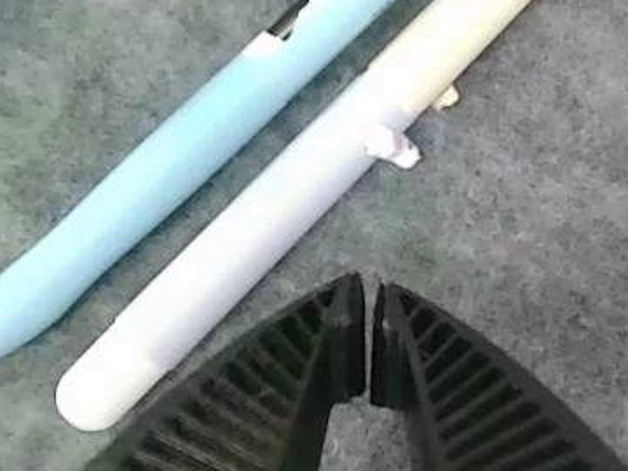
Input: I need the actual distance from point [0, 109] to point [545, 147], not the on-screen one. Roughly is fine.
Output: 0.09 m
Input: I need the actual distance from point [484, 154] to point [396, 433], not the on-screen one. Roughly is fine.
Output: 0.05 m
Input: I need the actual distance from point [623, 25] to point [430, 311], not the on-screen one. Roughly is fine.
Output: 0.07 m
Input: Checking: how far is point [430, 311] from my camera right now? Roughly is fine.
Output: 0.12 m
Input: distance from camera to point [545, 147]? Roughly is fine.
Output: 0.14 m
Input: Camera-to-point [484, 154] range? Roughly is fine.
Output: 0.14 m
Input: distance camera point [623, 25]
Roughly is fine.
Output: 0.14 m
